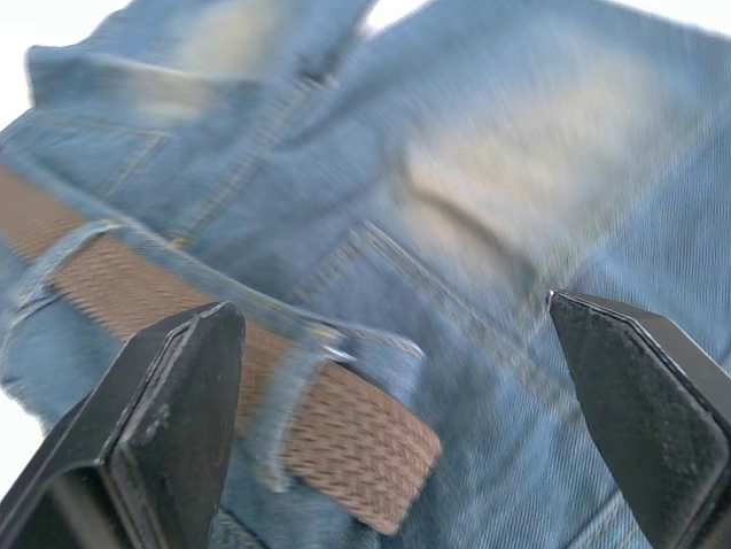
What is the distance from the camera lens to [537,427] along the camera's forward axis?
14.6cm

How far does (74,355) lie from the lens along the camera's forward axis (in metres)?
0.16

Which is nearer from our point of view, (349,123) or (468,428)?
(468,428)

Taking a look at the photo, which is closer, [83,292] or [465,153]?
[83,292]

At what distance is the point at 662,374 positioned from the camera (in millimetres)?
66

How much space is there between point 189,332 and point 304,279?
0.13 meters

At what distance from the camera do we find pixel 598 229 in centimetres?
19.6

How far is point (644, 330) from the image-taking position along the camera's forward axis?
7.3 centimetres

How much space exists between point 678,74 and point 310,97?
204 mm

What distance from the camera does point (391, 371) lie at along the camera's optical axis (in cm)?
14.9

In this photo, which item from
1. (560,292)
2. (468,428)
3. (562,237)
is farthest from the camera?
(562,237)

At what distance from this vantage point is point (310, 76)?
0.26 m

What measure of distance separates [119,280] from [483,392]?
135mm

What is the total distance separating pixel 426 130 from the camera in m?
0.24

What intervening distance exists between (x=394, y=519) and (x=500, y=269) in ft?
0.36

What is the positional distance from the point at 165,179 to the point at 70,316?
10.0 centimetres

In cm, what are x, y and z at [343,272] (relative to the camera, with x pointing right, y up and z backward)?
(-1.0, 0.1, -20.4)

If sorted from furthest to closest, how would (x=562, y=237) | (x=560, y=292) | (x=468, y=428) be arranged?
(x=562, y=237)
(x=468, y=428)
(x=560, y=292)

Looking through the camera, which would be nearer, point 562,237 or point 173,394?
point 173,394

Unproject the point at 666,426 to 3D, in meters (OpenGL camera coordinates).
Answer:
(0.044, -0.022, -0.065)

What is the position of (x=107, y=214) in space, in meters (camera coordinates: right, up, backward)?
(-0.109, 0.026, -0.185)

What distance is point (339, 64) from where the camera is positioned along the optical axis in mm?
258

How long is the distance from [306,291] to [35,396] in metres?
0.11
